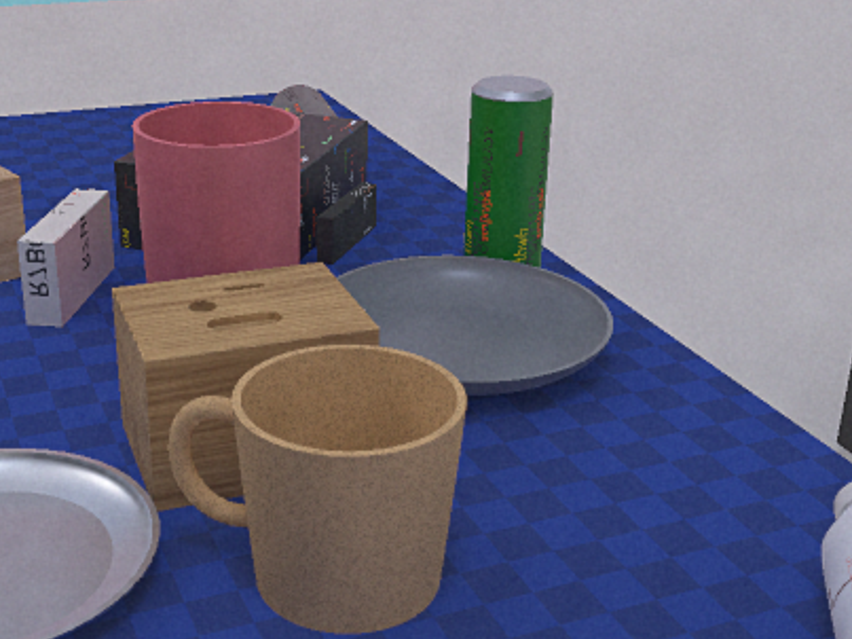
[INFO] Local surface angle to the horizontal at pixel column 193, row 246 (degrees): 88
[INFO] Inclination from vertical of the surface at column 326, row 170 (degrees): 1
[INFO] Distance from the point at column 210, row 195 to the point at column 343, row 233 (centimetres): 19.0
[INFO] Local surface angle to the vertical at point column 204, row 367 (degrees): 0
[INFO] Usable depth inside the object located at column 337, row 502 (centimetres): 8.4
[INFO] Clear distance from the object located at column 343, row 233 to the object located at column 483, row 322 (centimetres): 6.2
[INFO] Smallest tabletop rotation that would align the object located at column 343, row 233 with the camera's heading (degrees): 18
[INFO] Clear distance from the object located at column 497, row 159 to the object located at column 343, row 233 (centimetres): 8.7
